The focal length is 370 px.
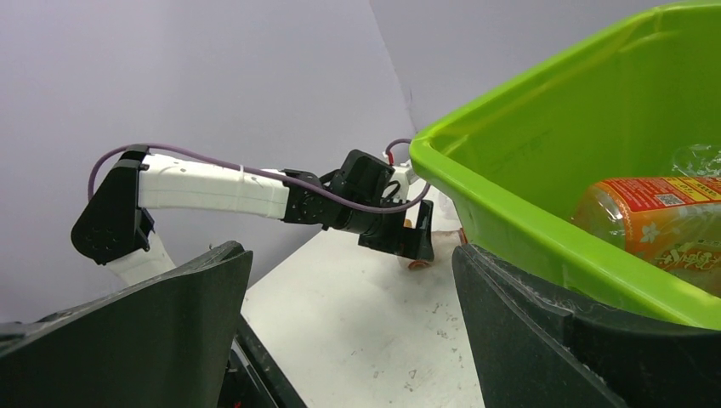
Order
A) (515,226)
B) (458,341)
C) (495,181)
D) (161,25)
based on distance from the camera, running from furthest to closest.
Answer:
(161,25) → (458,341) → (495,181) → (515,226)

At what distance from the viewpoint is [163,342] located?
84 mm

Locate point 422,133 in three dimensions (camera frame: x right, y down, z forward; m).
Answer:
(0.055, -0.059, 0.312)

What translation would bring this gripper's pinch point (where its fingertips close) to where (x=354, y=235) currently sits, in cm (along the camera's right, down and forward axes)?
(-0.4, 6.0, 74.8)

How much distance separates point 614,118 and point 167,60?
739 mm

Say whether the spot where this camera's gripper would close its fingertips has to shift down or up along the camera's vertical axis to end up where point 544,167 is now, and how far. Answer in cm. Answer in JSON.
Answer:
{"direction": "up", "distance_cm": 5.4}

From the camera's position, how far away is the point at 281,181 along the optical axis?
0.49m

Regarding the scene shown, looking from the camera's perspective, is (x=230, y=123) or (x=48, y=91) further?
(x=230, y=123)

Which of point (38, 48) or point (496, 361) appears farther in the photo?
point (38, 48)

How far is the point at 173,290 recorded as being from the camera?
3.60 inches

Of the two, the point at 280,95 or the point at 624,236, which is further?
the point at 280,95

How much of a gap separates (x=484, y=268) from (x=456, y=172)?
0.473ft

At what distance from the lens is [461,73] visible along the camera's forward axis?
34.32 inches

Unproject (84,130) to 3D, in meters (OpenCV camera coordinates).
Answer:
(-0.493, -0.132, 0.658)

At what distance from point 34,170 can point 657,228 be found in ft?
2.83

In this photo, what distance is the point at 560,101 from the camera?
1.125ft

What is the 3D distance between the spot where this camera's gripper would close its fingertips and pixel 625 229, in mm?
230

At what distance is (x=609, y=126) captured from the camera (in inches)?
14.43

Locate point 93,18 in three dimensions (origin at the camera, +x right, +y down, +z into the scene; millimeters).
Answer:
(-457, -320, 629)

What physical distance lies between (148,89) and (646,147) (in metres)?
0.79

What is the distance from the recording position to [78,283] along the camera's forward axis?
2.323 feet

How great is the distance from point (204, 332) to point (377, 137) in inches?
38.61

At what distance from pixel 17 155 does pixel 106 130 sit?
13.6 centimetres

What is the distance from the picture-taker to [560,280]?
0.18m

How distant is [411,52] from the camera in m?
0.95

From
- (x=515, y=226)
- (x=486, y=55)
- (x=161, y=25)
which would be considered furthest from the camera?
(x=486, y=55)

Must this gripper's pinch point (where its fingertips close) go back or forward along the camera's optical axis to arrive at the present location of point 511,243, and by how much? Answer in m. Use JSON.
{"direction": "forward", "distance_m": 0.069}
